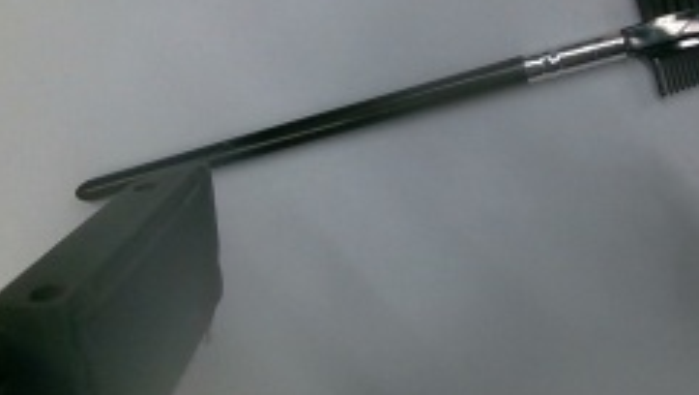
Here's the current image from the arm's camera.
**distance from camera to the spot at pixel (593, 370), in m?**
0.130 m.

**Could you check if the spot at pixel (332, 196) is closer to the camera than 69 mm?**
No.

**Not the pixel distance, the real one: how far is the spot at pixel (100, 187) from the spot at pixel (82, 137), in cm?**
1.5 cm.

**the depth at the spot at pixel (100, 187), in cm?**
16.5 cm.

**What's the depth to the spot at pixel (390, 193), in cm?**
14.2 cm.

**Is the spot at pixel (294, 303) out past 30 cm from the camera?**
No.

